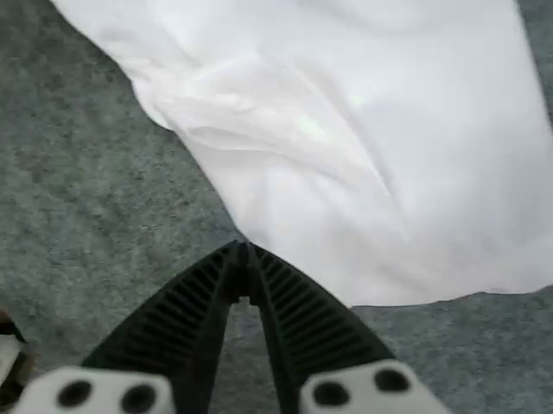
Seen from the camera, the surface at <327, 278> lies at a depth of 0.21 meters.
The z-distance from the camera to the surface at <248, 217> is 0.19 meters.
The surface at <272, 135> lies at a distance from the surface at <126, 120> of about 0.07 meters.
